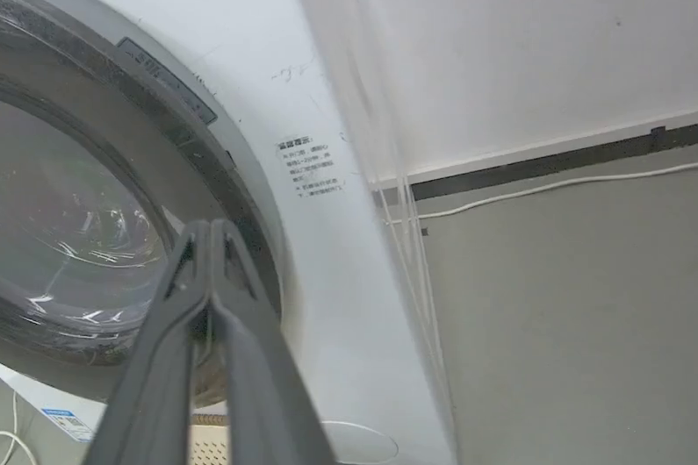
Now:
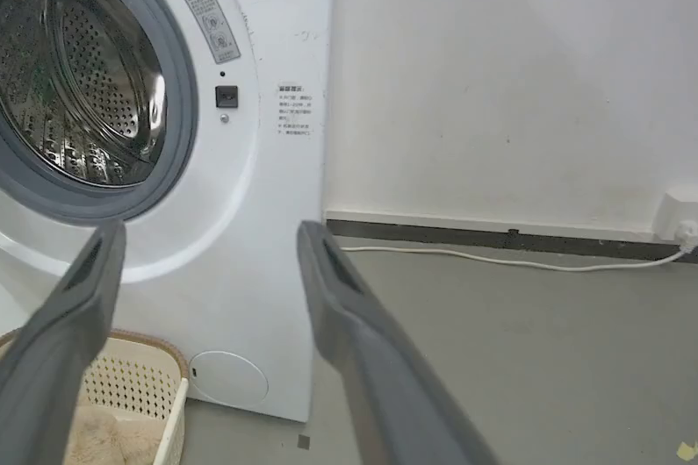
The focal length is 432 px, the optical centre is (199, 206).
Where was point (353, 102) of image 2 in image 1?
[400, 46]
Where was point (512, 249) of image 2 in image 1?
[662, 151]
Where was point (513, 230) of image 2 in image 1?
[657, 128]
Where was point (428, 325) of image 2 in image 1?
[581, 290]
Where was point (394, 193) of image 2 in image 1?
[487, 131]
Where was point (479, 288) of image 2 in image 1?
[635, 218]
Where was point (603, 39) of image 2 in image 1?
out of view
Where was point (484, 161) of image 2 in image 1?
[595, 59]
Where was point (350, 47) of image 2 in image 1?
out of view
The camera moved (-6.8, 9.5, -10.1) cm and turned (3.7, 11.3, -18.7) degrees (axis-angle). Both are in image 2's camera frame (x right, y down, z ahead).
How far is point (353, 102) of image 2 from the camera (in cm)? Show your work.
In image 1: (400, 46)
Lens distortion: small
Without the rotation = (400, 46) rotated by (-3.7, -11.3, 18.7) degrees = (335, 140)
Parallax in y = 140 - 102 = 38 px
Pixels from centre = 140 - 206 = -66 px
Depth = (focal length * move down - pixels from centre * move ahead) / parallax = (432 * 9.5 - (-66) * (-10.1)) / 38 = (4104 - 666.6) / 38 = 3437.4 / 38 = 90.5 cm
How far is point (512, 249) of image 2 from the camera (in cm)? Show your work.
In image 1: (662, 151)
Lens distortion: too large to triangulate
Depth: about 93.4 cm
